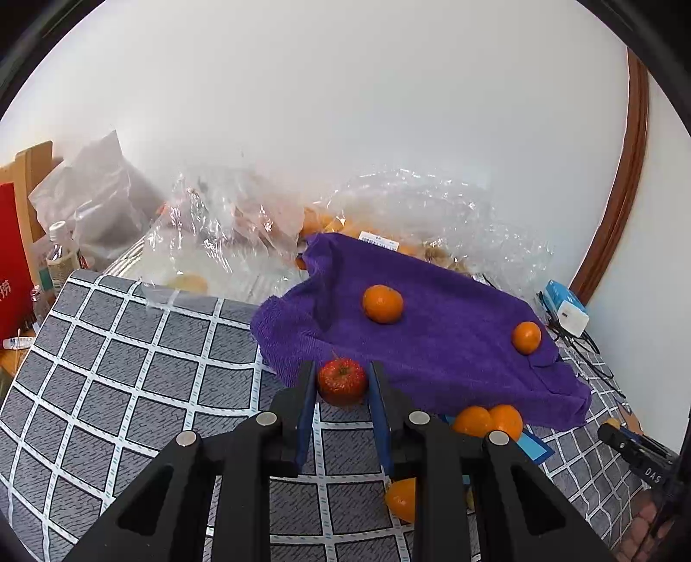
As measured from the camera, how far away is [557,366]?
0.252 m

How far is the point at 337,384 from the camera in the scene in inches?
4.10

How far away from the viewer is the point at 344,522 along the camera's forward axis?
111mm

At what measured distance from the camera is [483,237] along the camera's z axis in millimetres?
414

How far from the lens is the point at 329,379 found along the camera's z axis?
0.347 feet

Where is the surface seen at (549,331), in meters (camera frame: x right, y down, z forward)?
(0.404, 0.062, 0.396)

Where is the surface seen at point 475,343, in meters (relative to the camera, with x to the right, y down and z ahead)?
(0.158, 0.052, 0.282)

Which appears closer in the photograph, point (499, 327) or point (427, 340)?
point (427, 340)

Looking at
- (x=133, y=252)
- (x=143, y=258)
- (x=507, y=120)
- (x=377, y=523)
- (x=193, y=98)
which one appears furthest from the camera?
(x=507, y=120)

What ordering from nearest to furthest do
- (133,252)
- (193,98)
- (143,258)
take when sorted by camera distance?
1. (143,258)
2. (133,252)
3. (193,98)

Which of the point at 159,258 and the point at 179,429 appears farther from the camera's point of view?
the point at 159,258

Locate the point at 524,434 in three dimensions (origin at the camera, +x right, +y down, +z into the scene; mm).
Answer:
(176, 130, 188)

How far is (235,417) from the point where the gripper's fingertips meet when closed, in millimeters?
78

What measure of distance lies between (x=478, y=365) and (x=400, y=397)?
20.5 centimetres

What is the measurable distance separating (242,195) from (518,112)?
51.8cm

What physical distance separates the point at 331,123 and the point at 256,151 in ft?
0.443

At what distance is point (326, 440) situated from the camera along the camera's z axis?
0.154 metres

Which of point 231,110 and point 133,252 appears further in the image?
point 231,110

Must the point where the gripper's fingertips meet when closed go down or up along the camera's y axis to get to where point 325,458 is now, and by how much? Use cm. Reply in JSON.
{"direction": "down", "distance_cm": 6.3}

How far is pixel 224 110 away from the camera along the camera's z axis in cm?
33.5

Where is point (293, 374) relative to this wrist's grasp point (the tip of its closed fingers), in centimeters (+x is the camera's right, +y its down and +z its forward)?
(-3.0, 1.2, 3.0)

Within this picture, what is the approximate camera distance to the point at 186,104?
12.38 inches

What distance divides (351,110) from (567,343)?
57.3 cm

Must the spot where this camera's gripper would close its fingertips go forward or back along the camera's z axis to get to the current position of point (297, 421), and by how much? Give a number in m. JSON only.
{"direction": "back", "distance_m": 0.054}

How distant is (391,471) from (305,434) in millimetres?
30

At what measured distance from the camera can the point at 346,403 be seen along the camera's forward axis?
0.350 ft

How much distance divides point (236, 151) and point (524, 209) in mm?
578
